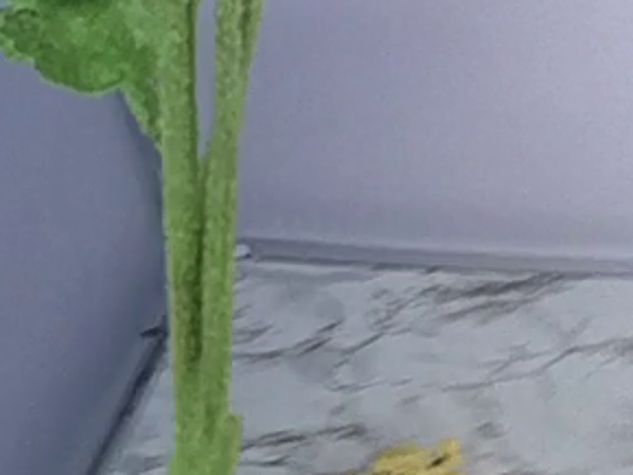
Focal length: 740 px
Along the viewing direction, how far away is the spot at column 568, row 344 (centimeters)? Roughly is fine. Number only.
51
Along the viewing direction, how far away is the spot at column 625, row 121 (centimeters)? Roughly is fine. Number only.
51
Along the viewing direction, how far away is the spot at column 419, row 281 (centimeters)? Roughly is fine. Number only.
58
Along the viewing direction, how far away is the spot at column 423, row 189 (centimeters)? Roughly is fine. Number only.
59
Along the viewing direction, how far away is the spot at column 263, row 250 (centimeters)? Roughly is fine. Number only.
65
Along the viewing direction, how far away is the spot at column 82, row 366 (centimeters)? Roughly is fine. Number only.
55
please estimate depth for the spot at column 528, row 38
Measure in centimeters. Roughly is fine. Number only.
49
